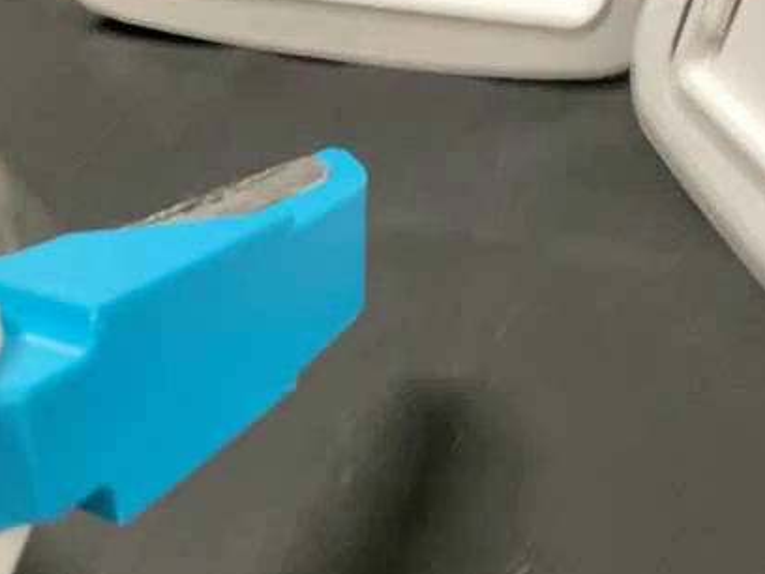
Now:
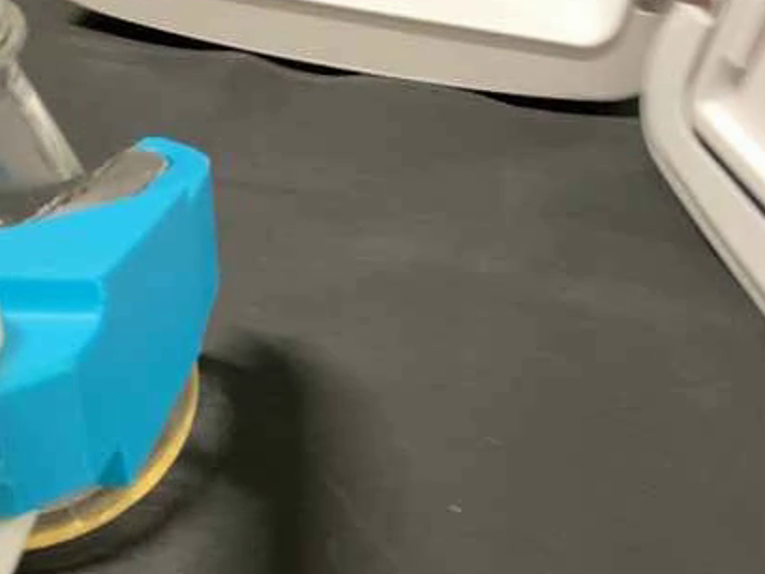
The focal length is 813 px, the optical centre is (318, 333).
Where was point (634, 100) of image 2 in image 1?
[624, 75]
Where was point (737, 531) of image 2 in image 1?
[723, 466]
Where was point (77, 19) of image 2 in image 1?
[94, 26]
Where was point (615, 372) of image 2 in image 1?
[606, 326]
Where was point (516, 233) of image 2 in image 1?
[511, 204]
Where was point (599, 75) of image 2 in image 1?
[588, 54]
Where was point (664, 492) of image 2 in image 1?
[652, 433]
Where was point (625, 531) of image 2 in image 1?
[614, 469]
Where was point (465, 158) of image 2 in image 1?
[462, 137]
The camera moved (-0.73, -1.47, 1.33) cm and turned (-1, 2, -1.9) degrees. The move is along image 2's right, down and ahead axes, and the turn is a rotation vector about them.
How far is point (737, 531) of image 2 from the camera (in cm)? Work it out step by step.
Same point in image 1: (723, 466)
Lens distortion: small
Without the rotation = (723, 466) rotated by (1, -2, 1.9) degrees = (683, 462)
Shift in y = 462 - 531 = -69 px
Pixels from centre = 462 - 333 = 129 px
Depth = (focal length * move down - pixels from centre * move ahead) / shift = (813 * (-1.47) - 129 * 1.33) / (-69) = (-1195.11 - 171.57) / (-69) = -1366.68 / (-69) = 19.8 cm
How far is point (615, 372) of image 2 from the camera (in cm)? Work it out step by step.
Same point in image 1: (606, 326)
Lens distortion: small
Without the rotation = (606, 326) rotated by (1, -2, 1.9) degrees = (575, 321)
Shift in y = 321 - 372 = -51 px
Pixels from centre = 321 - 333 = -12 px
Depth = (focal length * move down - pixels from centre * move ahead) / shift = (813 * (-1.47) - (-12) * 1.33) / (-51) = (-1195.11 - (-15.96)) / (-51) = -1179.15 / (-51) = 23.1 cm
